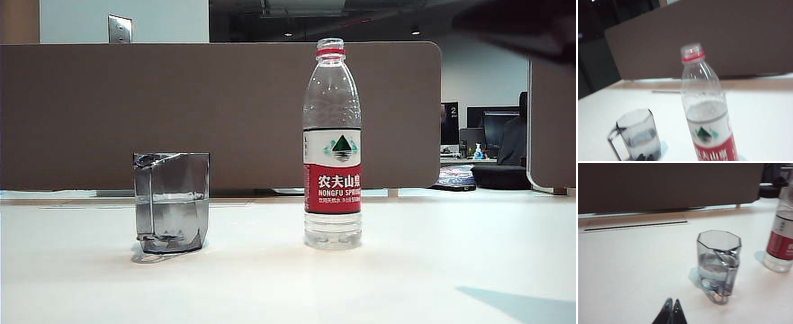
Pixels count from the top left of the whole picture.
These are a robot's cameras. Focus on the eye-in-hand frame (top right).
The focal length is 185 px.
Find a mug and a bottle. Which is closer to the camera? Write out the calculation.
Mug: at (638, 136), depth ≈ 37.0 cm
Bottle: at (709, 119), depth ≈ 24.9 cm
Depths: 24.9 < 37.0
Closer: bottle
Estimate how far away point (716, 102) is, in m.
0.247
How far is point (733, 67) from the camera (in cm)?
69.6
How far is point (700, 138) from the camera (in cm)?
26.4
